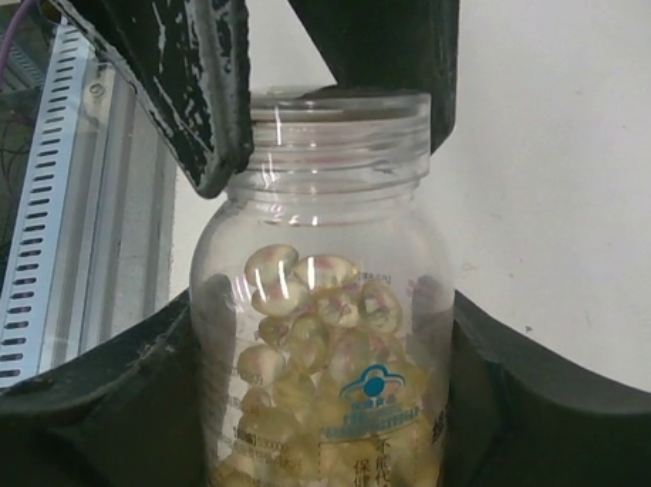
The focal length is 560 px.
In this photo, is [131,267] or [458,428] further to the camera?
[131,267]

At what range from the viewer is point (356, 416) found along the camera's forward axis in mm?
92

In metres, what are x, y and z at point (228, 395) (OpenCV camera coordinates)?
(-0.017, 0.026, 0.096)

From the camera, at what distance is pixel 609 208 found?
36.3cm

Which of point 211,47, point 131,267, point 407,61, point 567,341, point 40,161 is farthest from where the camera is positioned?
point 40,161

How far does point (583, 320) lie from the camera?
0.337 metres

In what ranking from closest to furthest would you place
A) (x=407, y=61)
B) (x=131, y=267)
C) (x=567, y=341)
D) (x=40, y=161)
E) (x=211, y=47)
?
1. (x=211, y=47)
2. (x=407, y=61)
3. (x=567, y=341)
4. (x=131, y=267)
5. (x=40, y=161)

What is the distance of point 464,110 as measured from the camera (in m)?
0.407

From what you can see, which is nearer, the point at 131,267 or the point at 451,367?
the point at 451,367

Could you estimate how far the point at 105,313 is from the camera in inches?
14.99

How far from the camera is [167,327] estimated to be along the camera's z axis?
0.341 ft

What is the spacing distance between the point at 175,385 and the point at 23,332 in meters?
0.340

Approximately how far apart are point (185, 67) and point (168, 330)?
4.7cm

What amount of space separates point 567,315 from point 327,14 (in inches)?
11.16

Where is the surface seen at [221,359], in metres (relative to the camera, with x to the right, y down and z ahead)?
(-0.018, 0.020, 0.096)

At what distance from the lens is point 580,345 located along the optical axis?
1.087ft

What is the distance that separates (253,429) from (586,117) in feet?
1.243

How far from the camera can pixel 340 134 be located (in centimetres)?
8.4

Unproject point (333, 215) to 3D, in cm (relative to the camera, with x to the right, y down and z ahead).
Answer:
(0.1, -0.5, 9.0)

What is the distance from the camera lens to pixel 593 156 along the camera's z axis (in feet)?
1.242

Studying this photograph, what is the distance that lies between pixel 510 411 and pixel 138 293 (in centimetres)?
34.4

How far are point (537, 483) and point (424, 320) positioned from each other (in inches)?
1.34
